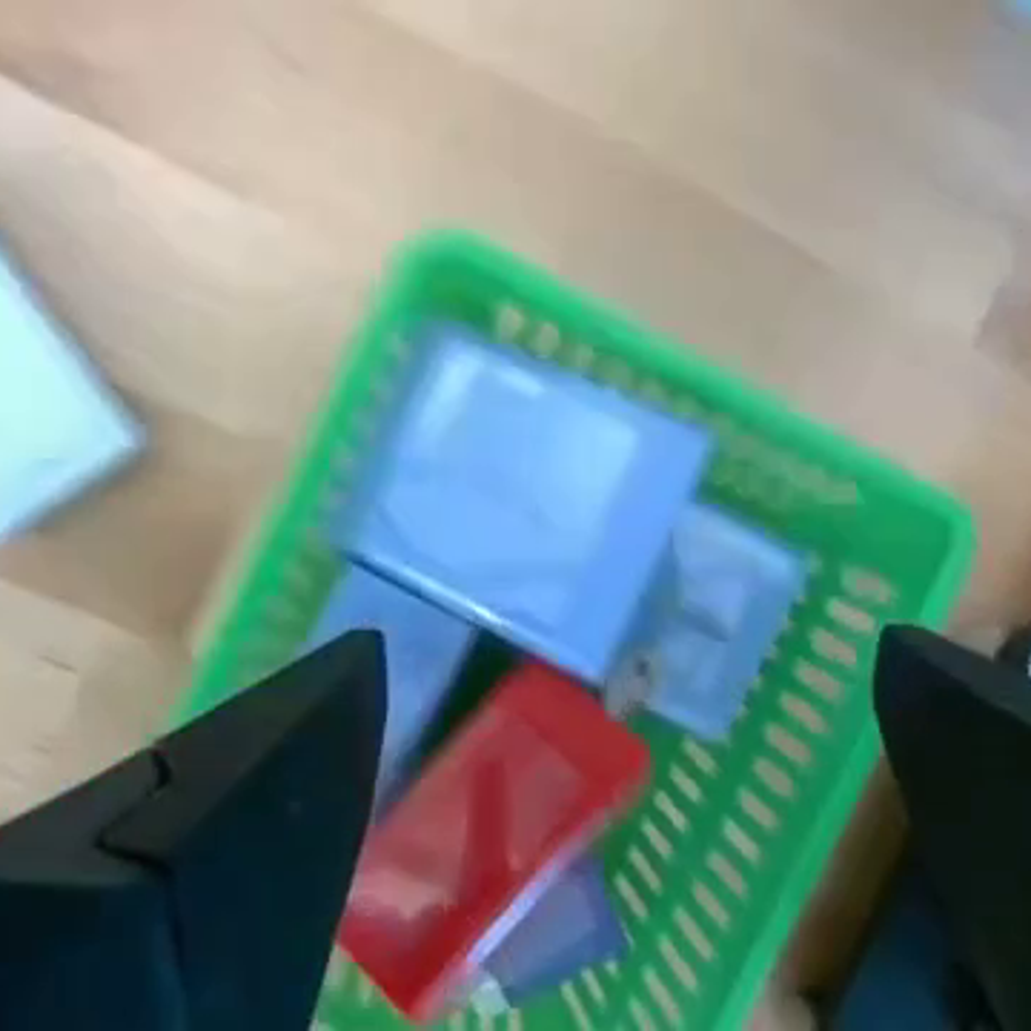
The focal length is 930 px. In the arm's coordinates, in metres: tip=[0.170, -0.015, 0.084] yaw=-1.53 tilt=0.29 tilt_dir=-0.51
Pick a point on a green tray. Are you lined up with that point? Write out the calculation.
Green tray: at (714, 854)
Where the gripper would land: (572, 589)
Error right in the picture ≈ 0.033 m
Error up in the picture ≈ -0.059 m
Picture right, in the arm's axes = (cos(yaw), sin(yaw)) = (cos(-1.53), sin(-1.53)) = (0.041, -0.999)
Picture up, in the arm's axes = (-sin(yaw), cos(yaw)) = (0.999, 0.041)
Move = error right · picture right + error up · picture up = 0.033 · (0.041, -0.999) + (-0.059) · (0.999, 0.041) = (-0.058, -0.035) m
Goal = tip + move = (0.170, -0.015) + (-0.058, -0.035) = (0.112, -0.050) m
Distance to move = √((-0.058)² + (-0.035)²) = 0.068 m
Lined up (within 0.02 m)? 0.068 ≥ 0.02, so no
